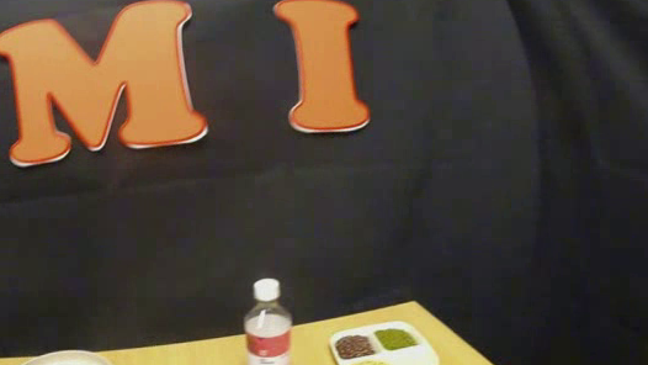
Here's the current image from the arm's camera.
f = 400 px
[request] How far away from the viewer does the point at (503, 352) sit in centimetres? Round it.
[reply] 92
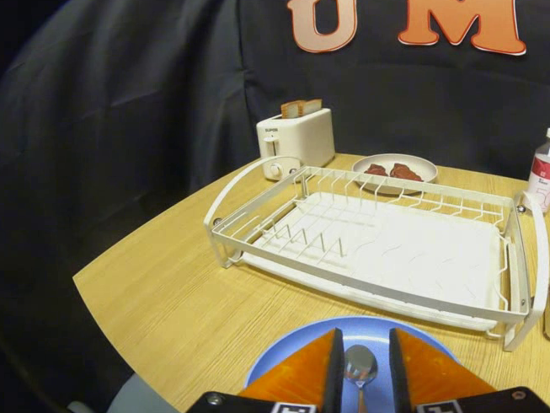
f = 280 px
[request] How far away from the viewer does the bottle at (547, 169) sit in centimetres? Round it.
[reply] 28
